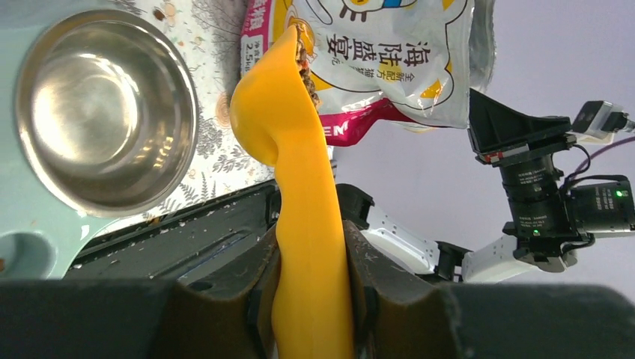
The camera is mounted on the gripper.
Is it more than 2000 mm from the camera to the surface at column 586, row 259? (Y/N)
N
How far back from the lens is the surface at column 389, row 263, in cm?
The surface at column 389, row 263 sits about 9.0 cm away.
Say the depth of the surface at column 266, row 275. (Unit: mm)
Looks like 86 mm.
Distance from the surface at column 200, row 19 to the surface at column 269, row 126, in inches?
Around 10.1 in.
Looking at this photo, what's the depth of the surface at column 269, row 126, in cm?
Estimated at 14.6 cm.
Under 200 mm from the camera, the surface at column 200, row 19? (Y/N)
N
